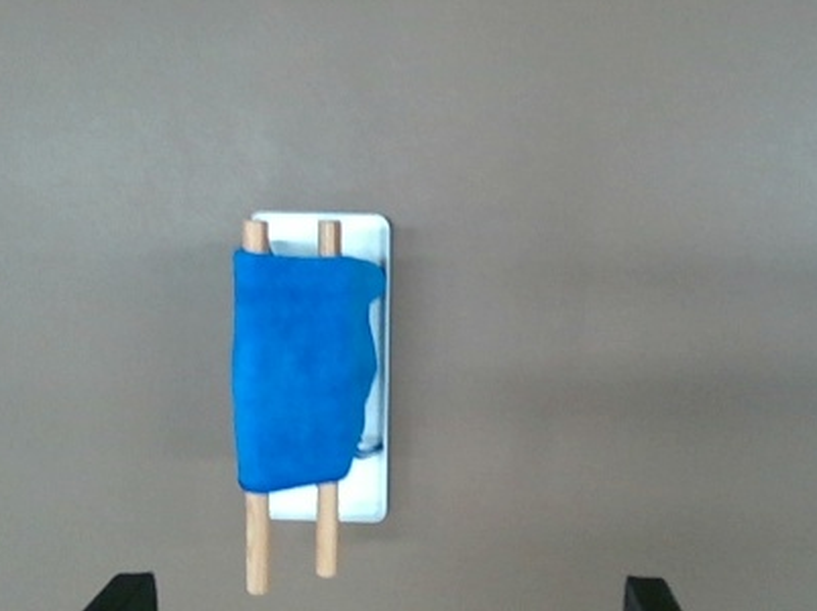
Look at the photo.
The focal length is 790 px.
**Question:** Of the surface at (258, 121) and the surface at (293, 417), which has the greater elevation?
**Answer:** the surface at (293, 417)

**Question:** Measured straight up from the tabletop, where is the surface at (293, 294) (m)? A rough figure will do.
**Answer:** 0.13 meters

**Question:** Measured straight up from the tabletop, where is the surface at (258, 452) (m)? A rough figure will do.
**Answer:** 0.13 meters

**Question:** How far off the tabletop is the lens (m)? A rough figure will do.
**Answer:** 0.61 meters

